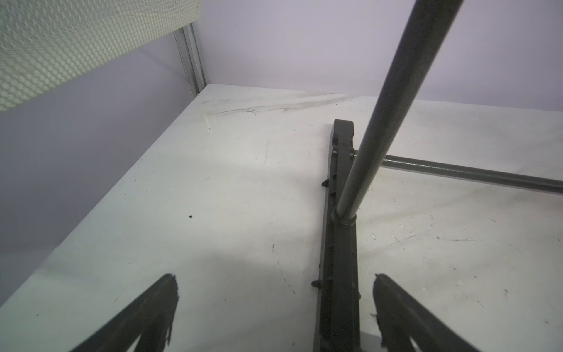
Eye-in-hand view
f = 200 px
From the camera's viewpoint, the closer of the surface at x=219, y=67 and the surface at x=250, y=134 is the surface at x=250, y=134.
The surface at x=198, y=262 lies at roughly 18cm from the camera.
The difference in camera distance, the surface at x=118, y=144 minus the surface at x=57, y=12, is 18cm.
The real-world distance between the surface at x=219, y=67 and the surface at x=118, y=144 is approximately 25cm.
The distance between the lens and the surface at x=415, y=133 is 30cm.
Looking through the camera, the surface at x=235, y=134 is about 30cm away.
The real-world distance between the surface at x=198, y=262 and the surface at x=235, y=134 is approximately 18cm.
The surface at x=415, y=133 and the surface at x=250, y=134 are 25cm apart.
